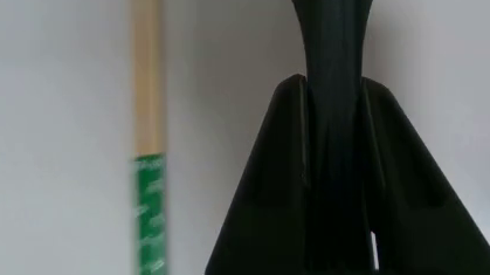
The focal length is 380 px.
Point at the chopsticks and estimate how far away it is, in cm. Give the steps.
Location: (146, 66)
Endpoints: (133, 94), (163, 94)
Size in the image = 163 - 133 = 30 px
Physical size ~ 1.4 cm
Depth = focal length * physical size / size in the image = 380 * 1.4 / 30 = 17.7 cm
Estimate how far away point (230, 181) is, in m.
0.181
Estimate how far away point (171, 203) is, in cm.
18.2
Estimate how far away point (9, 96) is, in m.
0.181
